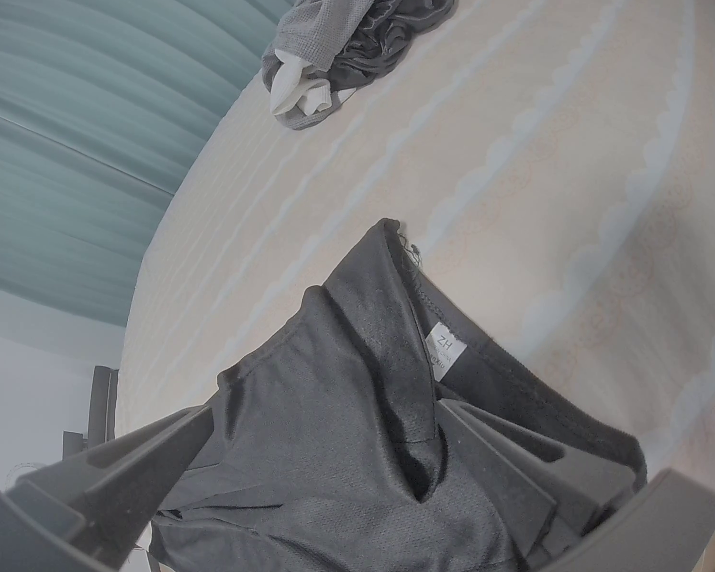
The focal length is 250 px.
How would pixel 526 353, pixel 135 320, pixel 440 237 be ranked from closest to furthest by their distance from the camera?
pixel 526 353
pixel 440 237
pixel 135 320

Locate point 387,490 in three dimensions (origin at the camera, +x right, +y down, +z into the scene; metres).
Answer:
(0.017, 0.097, 0.099)

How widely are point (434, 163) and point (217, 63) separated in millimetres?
1519

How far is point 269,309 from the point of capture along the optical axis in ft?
0.699

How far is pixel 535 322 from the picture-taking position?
101mm

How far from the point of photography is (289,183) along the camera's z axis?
0.263 m

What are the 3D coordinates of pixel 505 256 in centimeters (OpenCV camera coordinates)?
(7.4, -1.5, 11.7)

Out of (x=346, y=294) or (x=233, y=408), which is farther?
(x=233, y=408)

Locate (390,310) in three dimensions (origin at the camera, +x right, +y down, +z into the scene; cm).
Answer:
(1.8, 1.3, 13.4)

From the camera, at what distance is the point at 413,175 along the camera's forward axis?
0.537 ft

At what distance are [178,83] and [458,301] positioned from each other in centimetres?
163.2

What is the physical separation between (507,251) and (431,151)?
0.295ft

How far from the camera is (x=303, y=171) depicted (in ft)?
0.823

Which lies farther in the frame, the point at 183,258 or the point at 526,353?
the point at 183,258

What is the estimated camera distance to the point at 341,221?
192 millimetres

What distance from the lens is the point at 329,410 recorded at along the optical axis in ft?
0.440

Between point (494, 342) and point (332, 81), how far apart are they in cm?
30.3

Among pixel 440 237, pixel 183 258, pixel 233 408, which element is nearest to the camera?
pixel 440 237

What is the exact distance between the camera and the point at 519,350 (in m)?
0.102

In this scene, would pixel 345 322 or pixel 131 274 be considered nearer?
pixel 345 322

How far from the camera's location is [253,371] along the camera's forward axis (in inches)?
7.15

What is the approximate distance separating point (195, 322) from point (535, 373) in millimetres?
387

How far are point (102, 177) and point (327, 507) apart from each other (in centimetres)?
191.5
